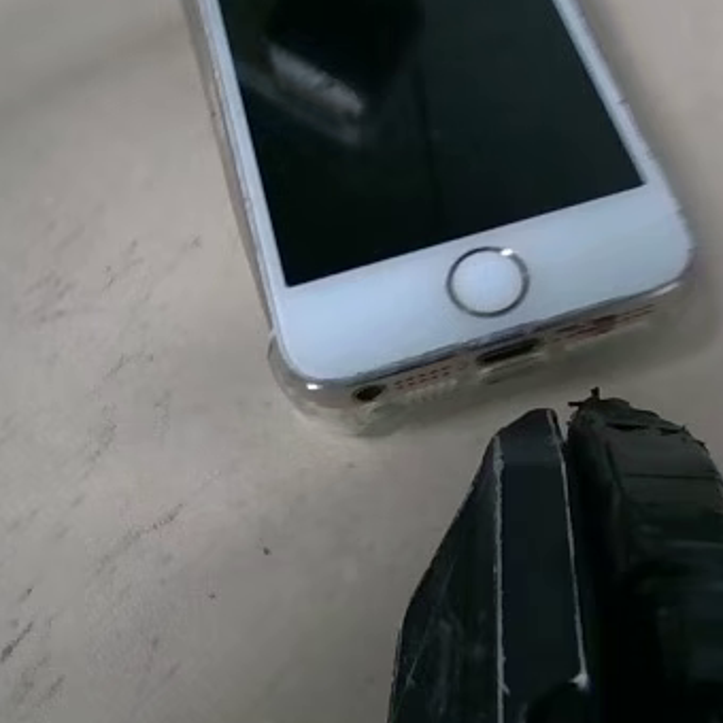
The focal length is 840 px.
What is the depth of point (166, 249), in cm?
12.7
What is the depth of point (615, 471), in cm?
7.5
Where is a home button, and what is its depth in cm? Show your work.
Location: (490, 281)
Endpoints: (447, 281), (528, 281)
Span in the image = 528 - 447 = 81 px
True span ~ 1.0 cm
Distance = focal length * true span / span in the image = 840 * 1.0 / 81 = 10.4 cm
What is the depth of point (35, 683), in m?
0.105
